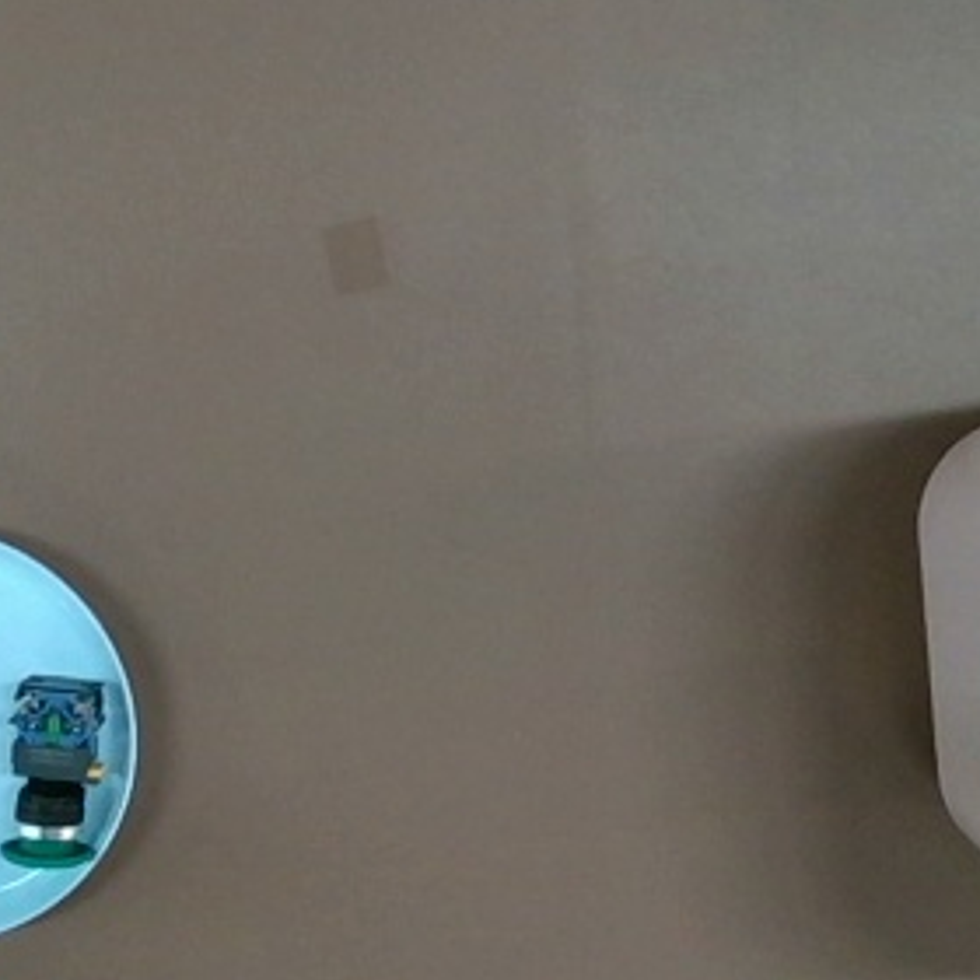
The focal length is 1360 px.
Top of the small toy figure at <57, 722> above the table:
27 mm
